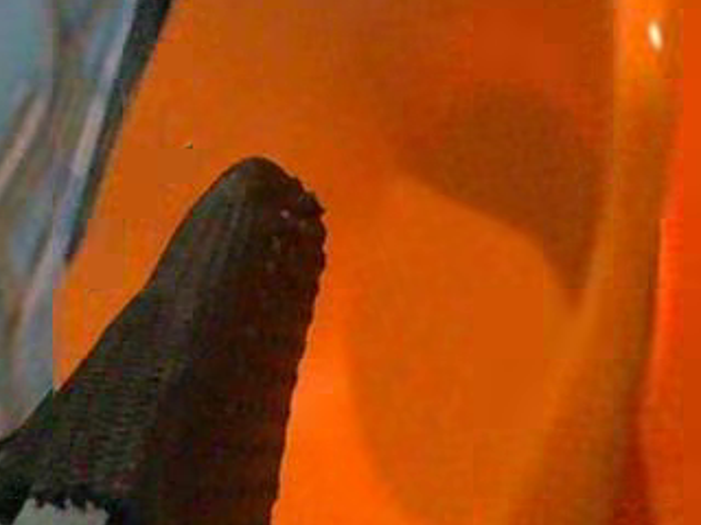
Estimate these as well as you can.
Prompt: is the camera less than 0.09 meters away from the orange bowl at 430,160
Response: no

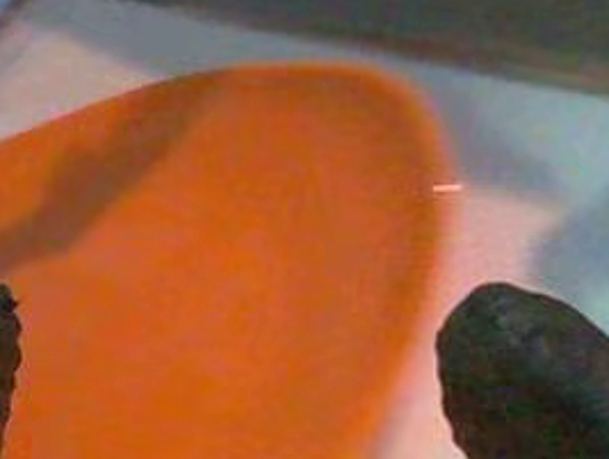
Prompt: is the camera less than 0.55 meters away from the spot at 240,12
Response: yes

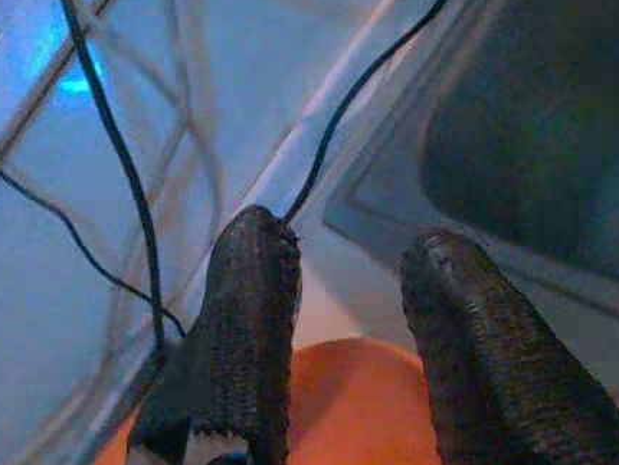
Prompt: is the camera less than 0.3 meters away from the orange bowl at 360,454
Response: yes

